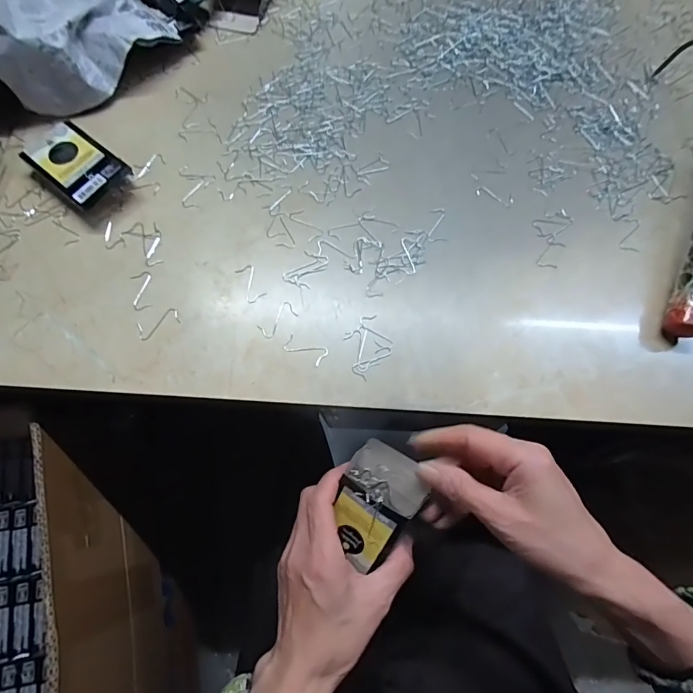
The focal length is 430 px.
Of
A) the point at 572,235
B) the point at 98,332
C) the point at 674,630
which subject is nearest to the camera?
the point at 674,630

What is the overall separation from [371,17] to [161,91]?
0.805ft

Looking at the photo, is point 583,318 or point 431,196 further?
point 431,196

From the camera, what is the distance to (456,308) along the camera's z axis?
36.3 centimetres

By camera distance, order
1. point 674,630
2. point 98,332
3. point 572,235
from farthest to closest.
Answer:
point 572,235
point 98,332
point 674,630

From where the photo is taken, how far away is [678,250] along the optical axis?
14.92 inches

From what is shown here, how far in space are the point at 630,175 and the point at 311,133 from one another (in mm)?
308

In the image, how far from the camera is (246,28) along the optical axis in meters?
0.460

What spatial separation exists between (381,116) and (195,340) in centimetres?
28.8

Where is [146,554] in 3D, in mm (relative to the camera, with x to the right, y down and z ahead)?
(-249, 258, 514)

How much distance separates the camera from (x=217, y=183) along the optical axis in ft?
1.295

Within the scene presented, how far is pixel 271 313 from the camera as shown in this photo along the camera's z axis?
354mm

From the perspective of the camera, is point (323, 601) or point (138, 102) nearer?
point (323, 601)

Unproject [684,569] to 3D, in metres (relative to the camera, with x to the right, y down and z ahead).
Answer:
(0.500, 0.331, 0.653)

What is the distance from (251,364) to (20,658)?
38.9 centimetres

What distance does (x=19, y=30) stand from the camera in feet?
1.149

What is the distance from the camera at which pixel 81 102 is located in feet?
1.325

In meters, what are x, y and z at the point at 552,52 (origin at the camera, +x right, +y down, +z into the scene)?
(0.217, -0.313, 0.468)

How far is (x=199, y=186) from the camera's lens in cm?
39.2

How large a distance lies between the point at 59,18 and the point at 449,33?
384 millimetres

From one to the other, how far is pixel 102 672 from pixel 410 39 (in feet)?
2.259

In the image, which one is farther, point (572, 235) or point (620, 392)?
point (572, 235)

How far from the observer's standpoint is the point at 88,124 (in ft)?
1.333
